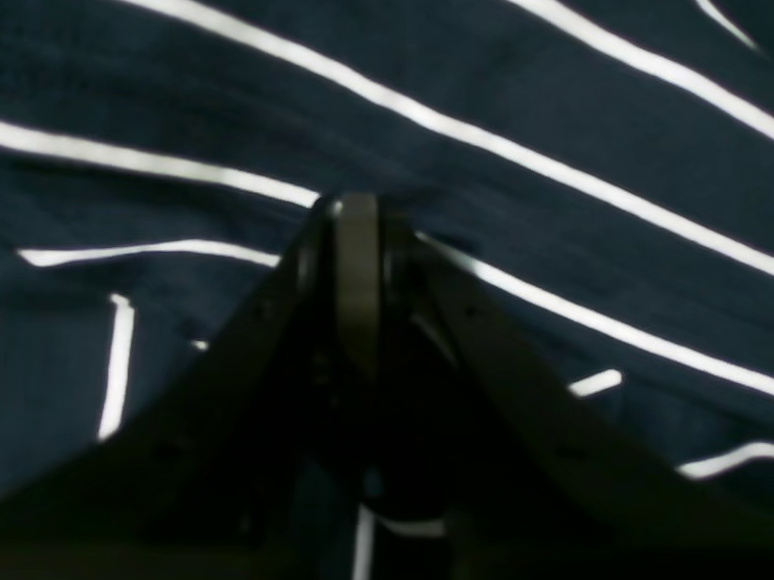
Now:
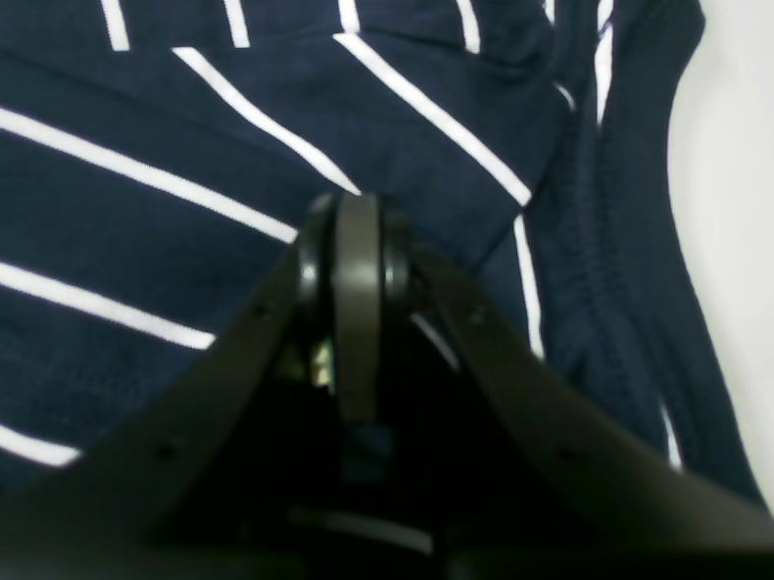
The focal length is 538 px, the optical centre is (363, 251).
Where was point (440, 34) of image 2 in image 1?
out of view
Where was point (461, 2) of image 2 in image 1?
out of view
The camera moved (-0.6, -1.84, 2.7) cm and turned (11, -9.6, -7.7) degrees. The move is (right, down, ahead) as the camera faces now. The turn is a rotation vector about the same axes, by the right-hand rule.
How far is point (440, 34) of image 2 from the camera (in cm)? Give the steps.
Match in image 1: out of view, so can't triangulate
Depth by eye ≈ 12.9 cm
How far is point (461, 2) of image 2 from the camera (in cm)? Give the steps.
Match in image 1: out of view, so can't triangulate
Depth by eye ≈ 12.9 cm
